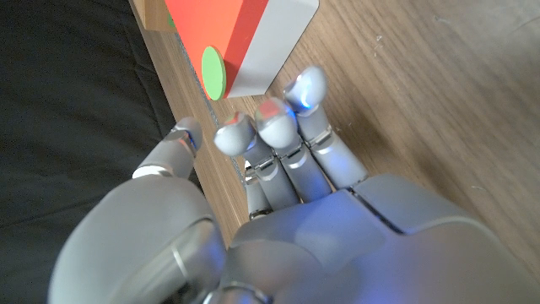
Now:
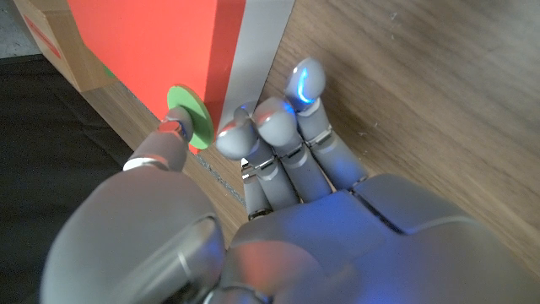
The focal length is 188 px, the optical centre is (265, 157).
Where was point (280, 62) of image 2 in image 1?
[296, 53]
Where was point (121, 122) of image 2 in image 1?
[166, 71]
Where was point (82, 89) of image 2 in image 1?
[147, 26]
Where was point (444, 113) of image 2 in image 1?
[397, 127]
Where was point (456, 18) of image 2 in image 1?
[418, 52]
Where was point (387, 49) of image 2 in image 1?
[370, 63]
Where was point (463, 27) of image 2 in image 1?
[421, 60]
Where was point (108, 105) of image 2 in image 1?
[161, 53]
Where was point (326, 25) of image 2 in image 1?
[333, 32]
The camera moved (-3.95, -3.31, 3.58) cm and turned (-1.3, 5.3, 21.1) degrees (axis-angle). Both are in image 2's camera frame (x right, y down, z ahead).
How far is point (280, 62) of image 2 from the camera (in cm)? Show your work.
Same point in image 1: (296, 53)
Lens distortion: small, but non-square pixels can throw off triangulation
Estimated depth ~ 16.8 cm
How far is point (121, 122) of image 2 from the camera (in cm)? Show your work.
Same point in image 1: (166, 71)
Lens distortion: small, but non-square pixels can throw off triangulation
Estimated depth ~ 50.2 cm
